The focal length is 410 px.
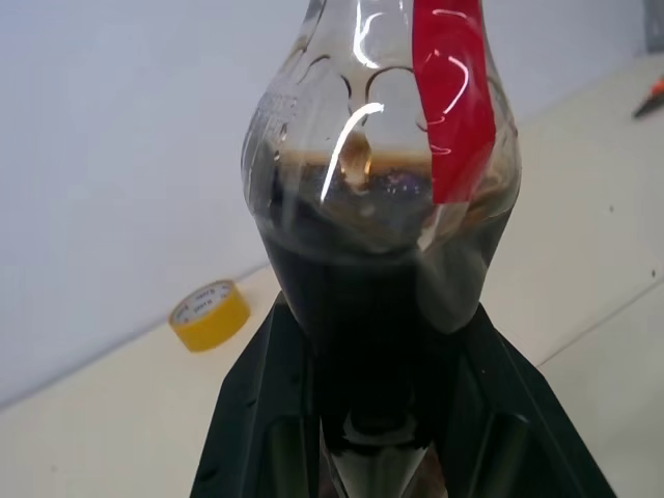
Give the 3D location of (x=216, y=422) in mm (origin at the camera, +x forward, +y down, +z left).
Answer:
(60, 25, 17)

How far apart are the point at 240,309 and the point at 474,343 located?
445 millimetres

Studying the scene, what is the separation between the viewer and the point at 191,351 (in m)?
0.486

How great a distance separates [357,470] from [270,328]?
1.21 inches

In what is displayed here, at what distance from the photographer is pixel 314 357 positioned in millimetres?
67

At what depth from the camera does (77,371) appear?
0.568 meters

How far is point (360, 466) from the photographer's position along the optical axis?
0.074 m

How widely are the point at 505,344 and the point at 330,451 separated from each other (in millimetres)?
36

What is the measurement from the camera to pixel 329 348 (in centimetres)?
6.4

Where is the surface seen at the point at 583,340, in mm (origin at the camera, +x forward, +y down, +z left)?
(272, 60, -170)

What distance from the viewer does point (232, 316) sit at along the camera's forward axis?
48.2cm

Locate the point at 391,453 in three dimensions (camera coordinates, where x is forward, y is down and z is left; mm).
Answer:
(73, 36, -11)

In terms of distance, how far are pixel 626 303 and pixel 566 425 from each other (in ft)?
0.920

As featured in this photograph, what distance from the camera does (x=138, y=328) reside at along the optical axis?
585mm

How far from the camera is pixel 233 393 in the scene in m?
0.063

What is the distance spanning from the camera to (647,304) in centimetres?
27.4
